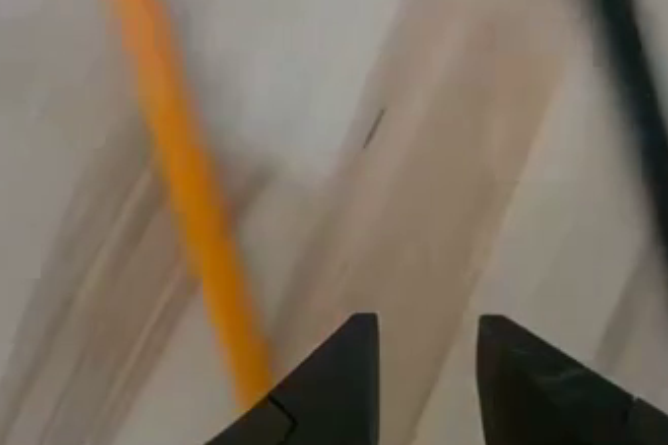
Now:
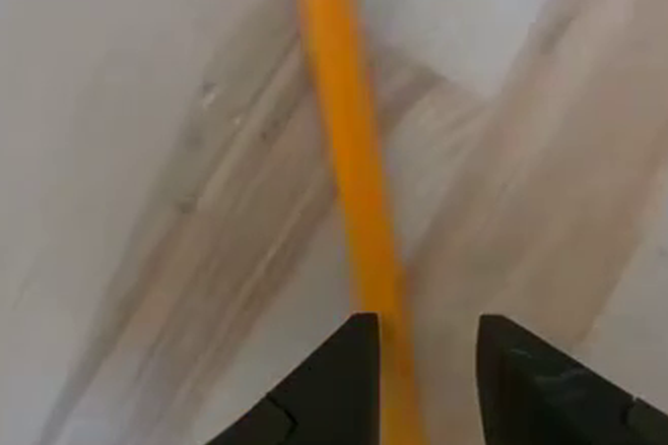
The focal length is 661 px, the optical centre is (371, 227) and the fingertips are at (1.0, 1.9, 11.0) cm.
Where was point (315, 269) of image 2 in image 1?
[185, 347]
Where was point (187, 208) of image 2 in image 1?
[68, 305]
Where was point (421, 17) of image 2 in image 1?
[251, 129]
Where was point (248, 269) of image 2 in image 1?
[123, 356]
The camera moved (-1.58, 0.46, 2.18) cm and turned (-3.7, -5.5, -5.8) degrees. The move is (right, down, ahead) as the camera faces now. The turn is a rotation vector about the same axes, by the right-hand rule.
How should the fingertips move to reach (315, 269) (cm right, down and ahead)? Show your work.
Match in image 1: (185, 347)
Lens distortion: small
Without the rotation = (185, 347) rotated by (3.7, 5.5, 5.8) degrees = (244, 286)
Parallax in x = 244 - 315 = -71 px
Pixels from centre = 244 - 371 = -127 px
Depth = (focal length × move right - pixels from centre × move ahead) / parallax = (661 × (-1.58) - (-127) × 2.18) / (-71) = (-1044.38 - (-276.86)) / (-71) = -767.52 / (-71) = 10.8 cm
Right of the camera = (x - centre x) × depth / focal length = (315 - 371) × 10.8 / 661 = -0.9 cm
Down from the camera = (y - centre y) × depth / focal length = (269 - 227) × 10.8 / 661 = 0.7 cm
Offset = (right, down, depth) - fingertips = (-0.9, 0.7, 10.8) - (1.0, 1.9, 11.0) = (-1.9, -1.2, -0.2) cm
Between the fingers? maybe
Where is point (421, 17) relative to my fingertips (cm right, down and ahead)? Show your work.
Match in image 1: (251, 129)
Lens distortion: small
Without the rotation = (251, 129) rotated by (3.7, 5.5, 5.8) degrees = (327, 78)
Parallax in x = 327 - 421 = -94 px
Pixels from centre = 327 - 371 = -44 px
Depth = (focal length × move right - pixels from centre × move ahead) / parallax = (661 × (-1.58) - (-44) × 2.18) / (-94) = (-1044.38 - (-95.92)) / (-94) = -948.46 / (-94) = 10.1 cm
Right of the camera = (x - centre x) × depth / focal length = (421 - 371) × 10.1 / 661 = 0.8 cm
Down from the camera = (y - centre y) × depth / focal length = (17 - 227) × 10.1 / 661 = -3.2 cm
Offset = (right, down, depth) - fingertips = (0.8, -3.2, 10.1) - (1.0, 1.9, 11.0) = (-0.2, -5.1, -0.9) cm
Between the fingers? no
